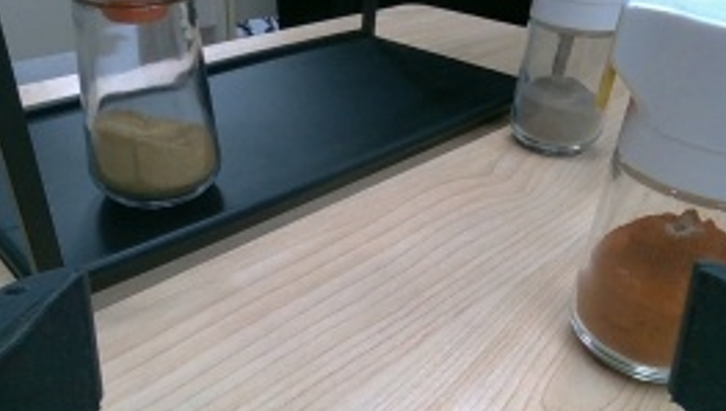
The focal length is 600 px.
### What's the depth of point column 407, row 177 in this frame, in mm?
Looks like 364 mm.

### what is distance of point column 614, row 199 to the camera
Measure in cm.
That's 21.2 cm.

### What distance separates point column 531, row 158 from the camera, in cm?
It's about 39.7 cm away.

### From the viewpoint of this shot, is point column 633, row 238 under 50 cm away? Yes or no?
Yes

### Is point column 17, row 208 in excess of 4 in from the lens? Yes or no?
Yes

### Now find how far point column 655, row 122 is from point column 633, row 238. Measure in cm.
It comes to 4.1 cm.

